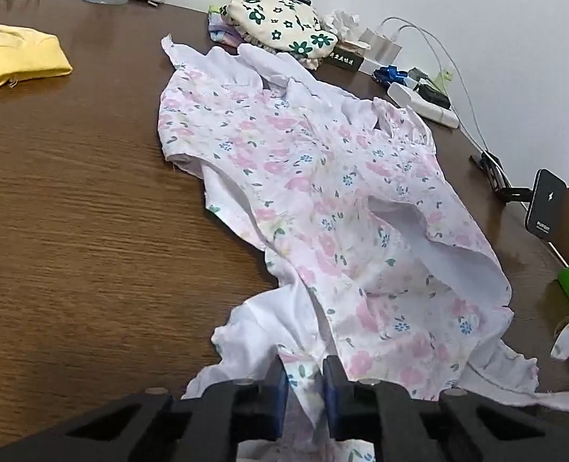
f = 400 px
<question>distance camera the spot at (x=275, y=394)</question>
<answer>10 cm</answer>
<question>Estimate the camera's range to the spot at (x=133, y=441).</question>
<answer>7 cm</answer>
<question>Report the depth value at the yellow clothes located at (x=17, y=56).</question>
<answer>29 cm</answer>
